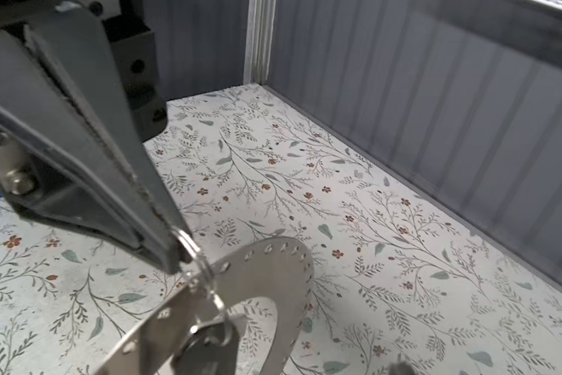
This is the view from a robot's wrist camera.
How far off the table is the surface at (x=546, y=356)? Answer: 0.0 centimetres.
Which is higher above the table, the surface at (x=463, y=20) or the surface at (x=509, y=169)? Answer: The surface at (x=463, y=20).
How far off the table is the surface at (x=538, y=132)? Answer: 17.9 centimetres.
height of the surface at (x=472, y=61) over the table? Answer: 23.1 centimetres.
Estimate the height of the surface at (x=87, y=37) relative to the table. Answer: 35.0 centimetres.
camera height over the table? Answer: 39.8 centimetres.
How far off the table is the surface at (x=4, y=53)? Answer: 34.8 centimetres.
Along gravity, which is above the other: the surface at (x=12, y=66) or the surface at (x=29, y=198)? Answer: The surface at (x=12, y=66).
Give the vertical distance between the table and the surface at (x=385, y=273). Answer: 0.0 centimetres.
